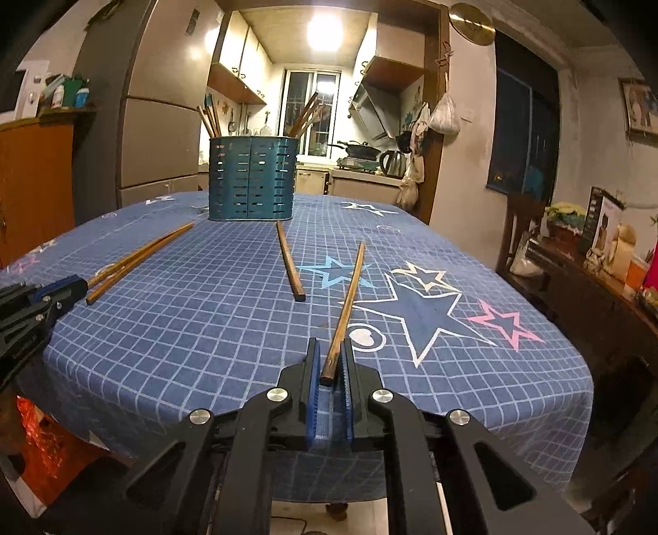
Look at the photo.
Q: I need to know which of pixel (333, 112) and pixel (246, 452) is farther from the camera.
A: Pixel (333, 112) is more distant.
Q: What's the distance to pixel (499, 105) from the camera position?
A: Depth: 1048 mm.
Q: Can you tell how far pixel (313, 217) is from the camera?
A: 450 mm from the camera.
